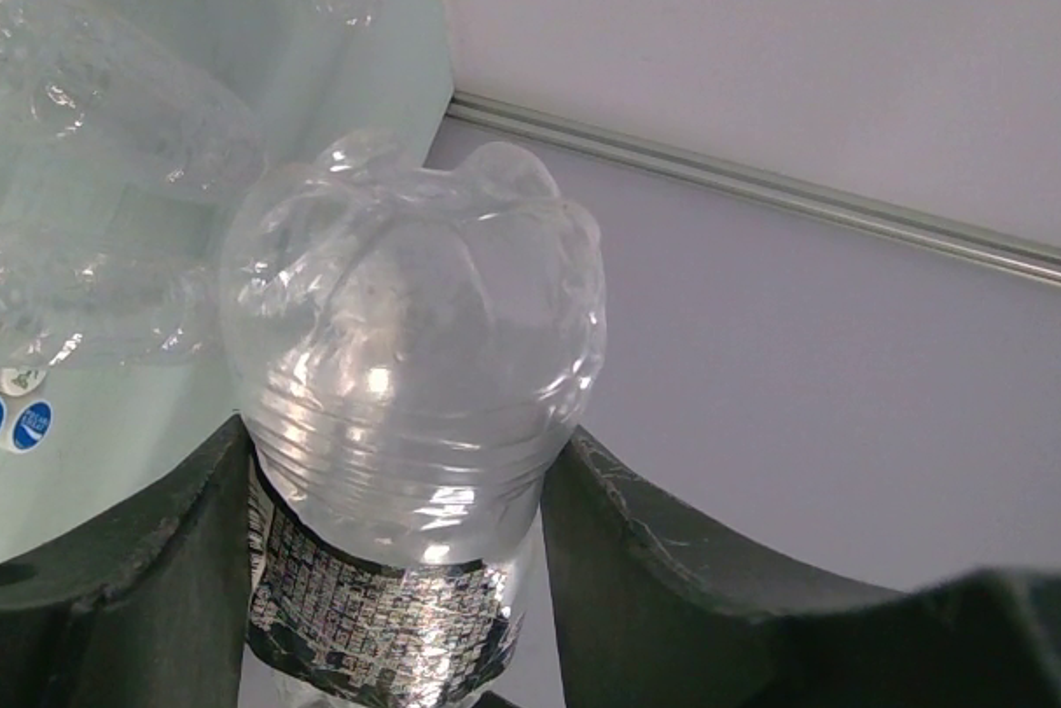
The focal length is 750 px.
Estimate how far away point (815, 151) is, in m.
0.816
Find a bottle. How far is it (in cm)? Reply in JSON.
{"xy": [411, 278], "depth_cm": 10.8}
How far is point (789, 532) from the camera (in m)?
0.791
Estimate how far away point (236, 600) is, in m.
0.113
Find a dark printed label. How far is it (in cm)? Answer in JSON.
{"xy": [395, 637], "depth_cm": 12.9}
